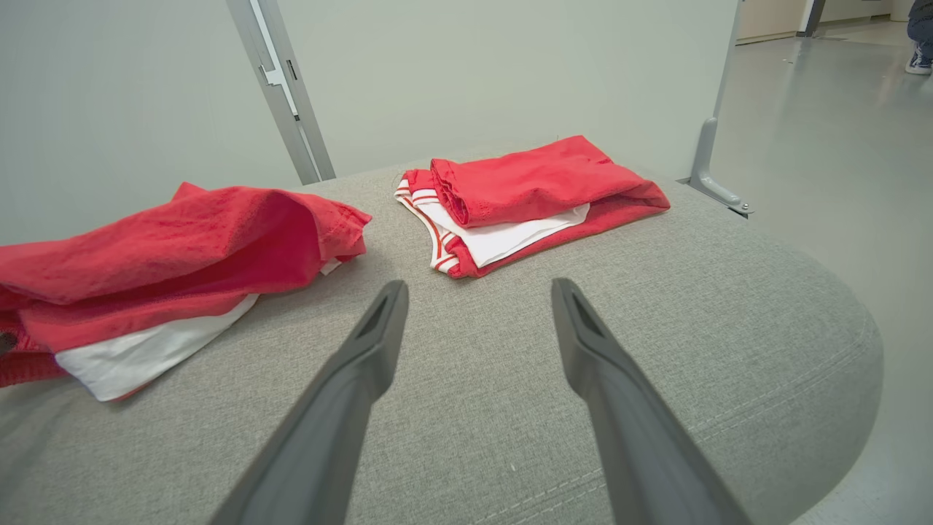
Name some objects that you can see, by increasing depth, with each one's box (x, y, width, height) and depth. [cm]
- red folded garment: [0, 183, 371, 203], 22.1 cm
- red folded garment: [431, 136, 238, 92], 33.1 cm
- grey partition panel: [278, 0, 459, 177], 73.2 cm

